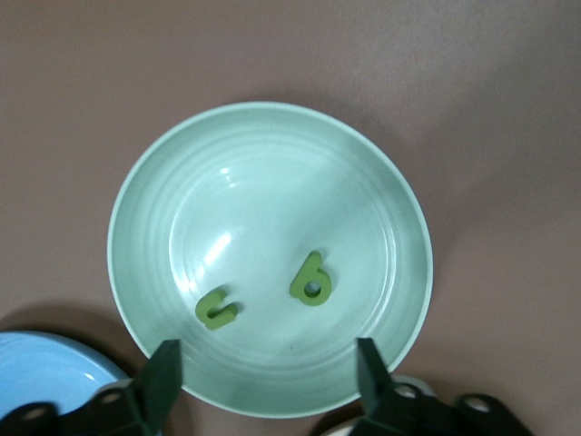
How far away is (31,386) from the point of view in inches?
10.72

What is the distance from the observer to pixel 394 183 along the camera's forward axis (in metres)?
0.195

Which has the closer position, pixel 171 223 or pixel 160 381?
pixel 160 381

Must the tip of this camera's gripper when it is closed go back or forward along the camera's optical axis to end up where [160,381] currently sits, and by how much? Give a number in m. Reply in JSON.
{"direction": "back", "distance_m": 0.037}

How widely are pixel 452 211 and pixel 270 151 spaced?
0.387 ft

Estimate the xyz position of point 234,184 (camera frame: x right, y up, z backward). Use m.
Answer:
(-0.037, 0.022, -0.225)

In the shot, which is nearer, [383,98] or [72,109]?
[383,98]

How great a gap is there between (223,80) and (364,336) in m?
0.185

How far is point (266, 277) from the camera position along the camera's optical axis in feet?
0.770

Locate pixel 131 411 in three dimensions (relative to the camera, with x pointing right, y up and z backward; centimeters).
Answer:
(-4.6, -5.5, -10.0)

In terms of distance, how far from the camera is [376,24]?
0.201 metres

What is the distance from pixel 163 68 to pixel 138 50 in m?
0.020

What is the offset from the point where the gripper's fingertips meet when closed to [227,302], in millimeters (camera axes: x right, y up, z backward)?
(-34, 2, -78)

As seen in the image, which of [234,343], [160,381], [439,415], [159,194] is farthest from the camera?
[234,343]

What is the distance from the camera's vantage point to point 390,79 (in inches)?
8.10

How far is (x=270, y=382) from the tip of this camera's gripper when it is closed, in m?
0.093

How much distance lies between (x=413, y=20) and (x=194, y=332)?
0.240 meters

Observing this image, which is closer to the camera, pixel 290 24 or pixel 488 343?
pixel 290 24

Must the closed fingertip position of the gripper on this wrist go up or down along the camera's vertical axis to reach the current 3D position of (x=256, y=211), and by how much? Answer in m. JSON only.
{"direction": "up", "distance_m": 0.065}

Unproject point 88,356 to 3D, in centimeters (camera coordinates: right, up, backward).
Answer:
(-14.2, -9.6, -24.3)

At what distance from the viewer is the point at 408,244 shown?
8.04 inches

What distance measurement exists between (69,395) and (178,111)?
0.235 metres

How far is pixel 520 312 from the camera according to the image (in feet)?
0.734

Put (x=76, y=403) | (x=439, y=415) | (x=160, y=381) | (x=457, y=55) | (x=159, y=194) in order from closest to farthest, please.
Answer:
(x=439, y=415)
(x=160, y=381)
(x=457, y=55)
(x=159, y=194)
(x=76, y=403)

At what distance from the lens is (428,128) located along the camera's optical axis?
209 millimetres

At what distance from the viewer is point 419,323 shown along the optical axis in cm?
20.4

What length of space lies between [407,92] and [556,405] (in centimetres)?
22.9
